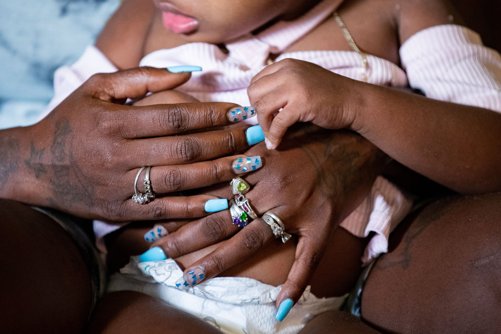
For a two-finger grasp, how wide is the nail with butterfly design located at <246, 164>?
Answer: 10 mm
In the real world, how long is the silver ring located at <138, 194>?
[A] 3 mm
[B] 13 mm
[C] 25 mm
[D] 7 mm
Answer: [C] 25 mm
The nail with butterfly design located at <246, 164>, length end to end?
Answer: 21 mm
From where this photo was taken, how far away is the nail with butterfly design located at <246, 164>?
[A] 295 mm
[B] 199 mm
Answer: [A] 295 mm
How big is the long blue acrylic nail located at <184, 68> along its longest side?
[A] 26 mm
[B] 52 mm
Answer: [A] 26 mm
